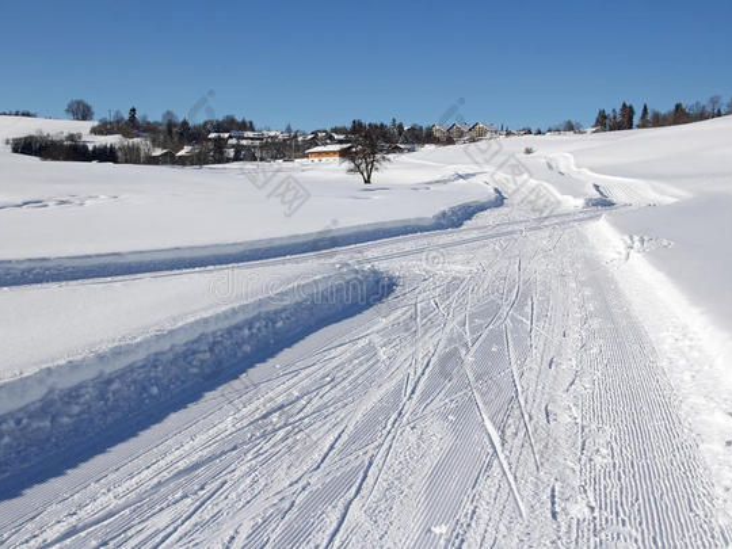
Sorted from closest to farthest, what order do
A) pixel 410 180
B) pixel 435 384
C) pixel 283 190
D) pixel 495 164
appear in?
pixel 435 384 → pixel 283 190 → pixel 410 180 → pixel 495 164

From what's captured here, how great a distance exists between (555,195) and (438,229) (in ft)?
42.5

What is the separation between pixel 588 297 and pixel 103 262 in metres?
9.27

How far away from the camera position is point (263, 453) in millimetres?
3693

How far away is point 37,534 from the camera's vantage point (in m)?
2.93

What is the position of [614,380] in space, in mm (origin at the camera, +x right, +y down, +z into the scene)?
(2575, 1093, 4774)

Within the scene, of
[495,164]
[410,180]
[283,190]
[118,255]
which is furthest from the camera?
[495,164]

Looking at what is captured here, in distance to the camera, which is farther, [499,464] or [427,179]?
[427,179]

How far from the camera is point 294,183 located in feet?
113

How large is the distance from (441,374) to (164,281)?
5.31m

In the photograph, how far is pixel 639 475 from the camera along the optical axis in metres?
3.37

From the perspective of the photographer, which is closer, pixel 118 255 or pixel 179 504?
pixel 179 504

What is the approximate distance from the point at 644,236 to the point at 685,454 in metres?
9.29

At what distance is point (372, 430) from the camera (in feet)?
13.1

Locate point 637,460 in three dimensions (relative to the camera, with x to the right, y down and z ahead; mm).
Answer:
(2077, 1418, 3523)

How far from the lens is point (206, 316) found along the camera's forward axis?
5836mm

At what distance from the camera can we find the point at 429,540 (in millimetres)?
2832

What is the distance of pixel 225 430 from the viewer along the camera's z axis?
402 centimetres

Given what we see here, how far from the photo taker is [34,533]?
9.66 feet

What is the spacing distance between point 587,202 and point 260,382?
20355 mm

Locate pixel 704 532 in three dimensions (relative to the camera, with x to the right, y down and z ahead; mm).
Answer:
(2079, 1583, 2832)

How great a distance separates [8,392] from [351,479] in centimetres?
299

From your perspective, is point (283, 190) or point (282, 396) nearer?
point (282, 396)
